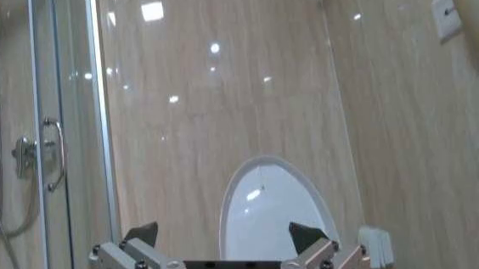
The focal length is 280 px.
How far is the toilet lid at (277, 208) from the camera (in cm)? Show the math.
Physical size ≈ 34.8 cm
Edge pixels: (222, 208), (327, 208)
Size in the image = 327 − 222 = 105 px
Depth = focal length × physical size ÷ size in the image = 280 × 34.8 ÷ 105 = 92.8 cm
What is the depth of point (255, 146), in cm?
124.7
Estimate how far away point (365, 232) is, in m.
1.122
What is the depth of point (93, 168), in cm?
119.1
